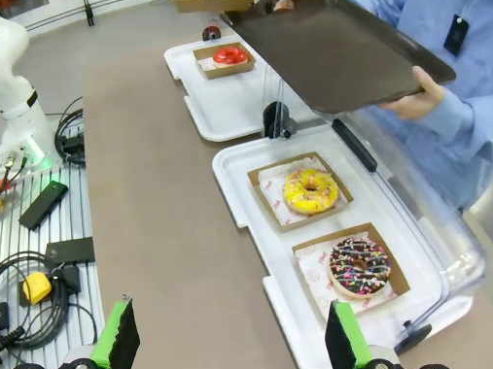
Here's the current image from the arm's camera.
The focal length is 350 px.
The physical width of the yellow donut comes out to 94 mm.
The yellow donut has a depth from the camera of 594 mm.
